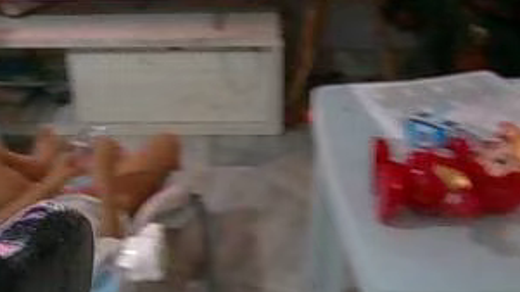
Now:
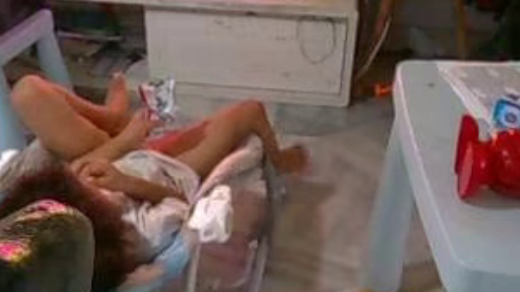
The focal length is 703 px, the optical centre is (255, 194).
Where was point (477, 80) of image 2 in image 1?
[392, 100]
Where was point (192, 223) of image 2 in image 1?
[124, 262]
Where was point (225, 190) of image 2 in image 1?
[156, 228]
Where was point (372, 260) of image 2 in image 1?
[311, 286]
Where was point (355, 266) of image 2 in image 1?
out of view
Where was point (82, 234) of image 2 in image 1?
on the gripper
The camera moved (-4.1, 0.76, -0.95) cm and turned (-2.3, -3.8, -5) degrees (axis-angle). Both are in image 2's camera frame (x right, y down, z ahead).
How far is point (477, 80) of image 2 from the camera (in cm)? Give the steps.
Same point in image 1: (392, 100)
Lens distortion: small
Without the rotation = (392, 100) rotated by (2.3, 3.8, 5) degrees = (451, 84)
Parallax in x = 451 − 477 = -26 px
Pixels from centre = 451 − 255 = 196 px
Depth = (focal length × move right − pixels from centre × move ahead) / parallax = (703 × (-4.1) − 196 × (-0.95)) / (-26) = (-2882.3 − (-186.2)) / (-26) = -2696.1 / (-26) = 103.7 cm
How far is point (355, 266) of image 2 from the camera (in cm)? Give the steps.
Same point in image 1: out of view, so can't triangulate
Depth by eye ≈ 137.5 cm
